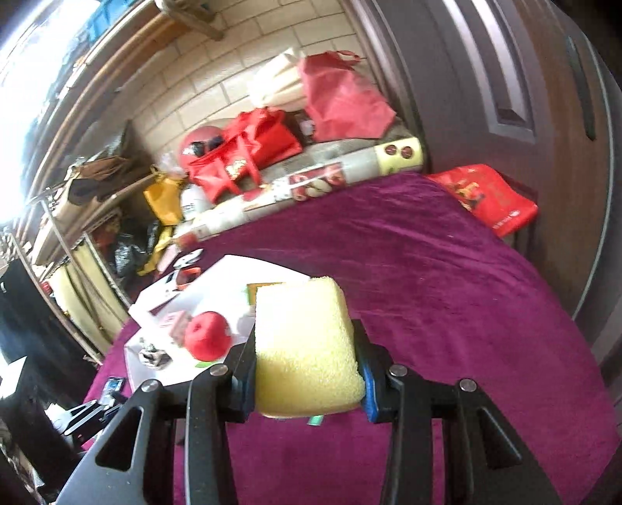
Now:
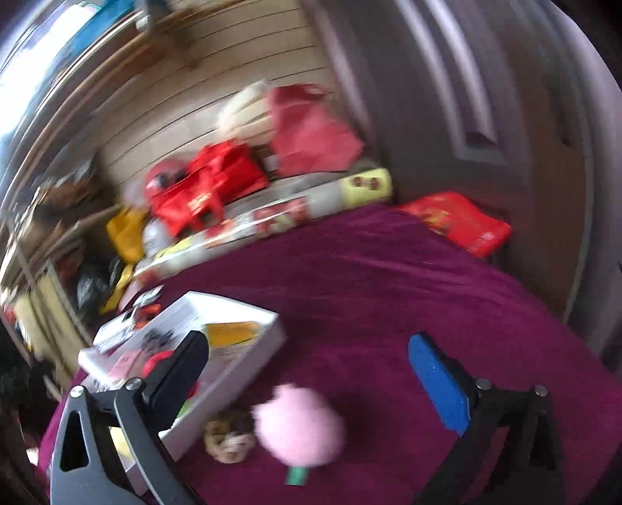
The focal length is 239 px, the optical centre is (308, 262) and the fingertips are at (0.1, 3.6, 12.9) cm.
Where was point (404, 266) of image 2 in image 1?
[427, 237]
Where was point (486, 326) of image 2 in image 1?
[492, 304]
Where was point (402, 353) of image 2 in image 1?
[415, 319]
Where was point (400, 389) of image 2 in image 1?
[409, 351]
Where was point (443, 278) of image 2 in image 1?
[460, 252]
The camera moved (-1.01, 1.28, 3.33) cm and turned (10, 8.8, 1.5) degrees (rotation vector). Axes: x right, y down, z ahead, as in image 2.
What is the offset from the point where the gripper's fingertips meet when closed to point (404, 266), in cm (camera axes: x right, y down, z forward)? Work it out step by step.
Match in image 1: (427, 237)
Lens distortion: too large to triangulate
Depth ~ 33.3 cm
Right of the camera ~ 14.3 cm
Down from the camera ~ 0.6 cm
Offset = (right, down, depth) - fingertips = (14.3, 0.6, 33.3) - (0.1, 3.6, 12.9) = (14.2, -3.0, 20.4) cm
Is that point where the fingertips would close? no
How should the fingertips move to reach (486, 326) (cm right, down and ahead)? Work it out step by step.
Match in image 1: (492, 304)
Lens distortion: noticeable, but triangulation still works here
Corrected for the turn = (492, 304) rotated by (-10, -8.8, -1.5) degrees = (447, 338)
Shift in x = 447 - 486 = -39 px
Pixels from centre = 447 - 308 = 139 px
Depth = (focal length * move right - pixels from centre * move ahead) / shift = (239 * (-1.01) - 139 * 3.33) / (-39) = (-241.39 - 462.87) / (-39) = -704.26 / (-39) = 18.1 cm
Right of the camera ~ 17.7 cm
Down from the camera ~ 6.3 cm
Offset = (right, down, depth) - fingertips = (17.7, 6.3, 18.1) - (0.1, 3.6, 12.9) = (17.6, 2.7, 5.2) cm
Is that point where the fingertips would close? no
